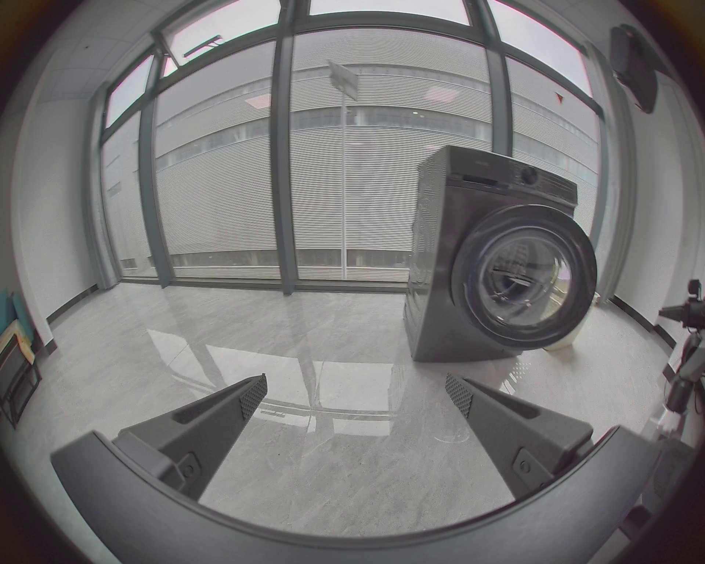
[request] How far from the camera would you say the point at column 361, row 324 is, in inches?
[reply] Roughly 41.4 in from the viewpoint.
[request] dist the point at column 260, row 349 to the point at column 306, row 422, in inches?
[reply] That's roughly 17.8 in.
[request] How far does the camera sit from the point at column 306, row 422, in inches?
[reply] Close to 21.3 in.
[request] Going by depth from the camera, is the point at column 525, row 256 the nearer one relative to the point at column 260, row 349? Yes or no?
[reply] Yes
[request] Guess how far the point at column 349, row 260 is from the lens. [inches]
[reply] I'd say 55.1 in.
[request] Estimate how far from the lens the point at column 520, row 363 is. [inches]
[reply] I'd say 27.3 in.
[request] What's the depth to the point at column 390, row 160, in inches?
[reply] I'd say 43.0 in.
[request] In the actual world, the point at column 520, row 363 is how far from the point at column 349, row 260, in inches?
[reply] Straight line: 48.6 in.
